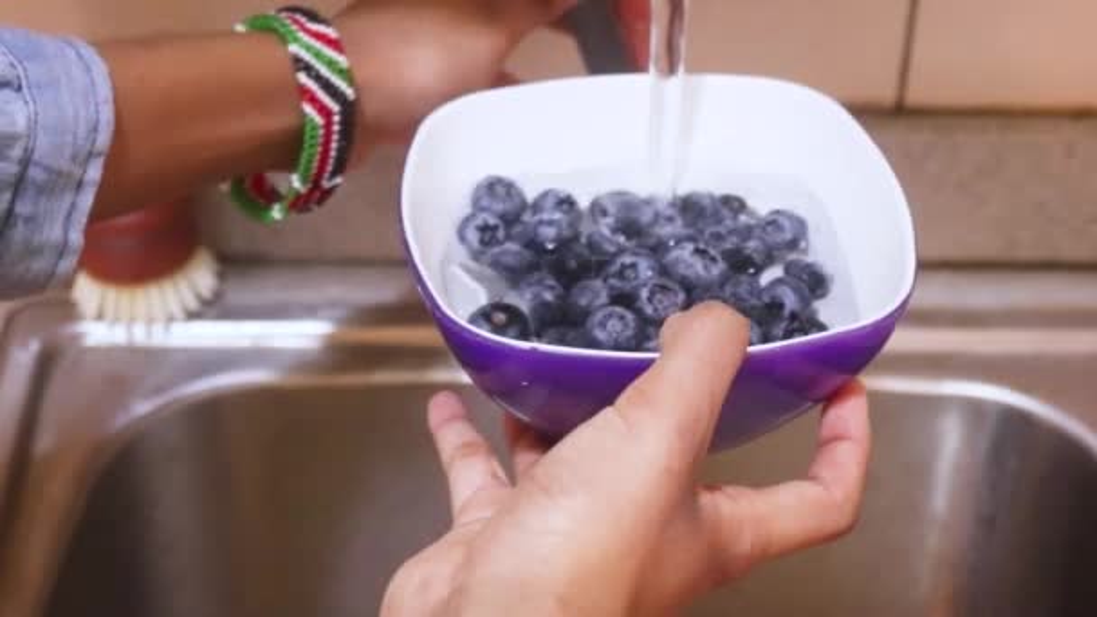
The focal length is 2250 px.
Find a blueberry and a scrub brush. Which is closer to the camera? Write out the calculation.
Blueberry: at (695, 266), depth ≈ 63.7 cm
Scrub brush: at (145, 267), depth ≈ 77.2 cm
Compare the depths: 63.7 < 77.2
Answer: blueberry
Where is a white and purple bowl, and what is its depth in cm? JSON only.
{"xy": [715, 156], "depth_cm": 69.4}
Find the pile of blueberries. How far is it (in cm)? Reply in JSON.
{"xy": [636, 264], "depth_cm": 64.0}
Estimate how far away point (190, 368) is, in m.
0.78
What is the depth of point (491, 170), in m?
0.69
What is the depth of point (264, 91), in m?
0.69
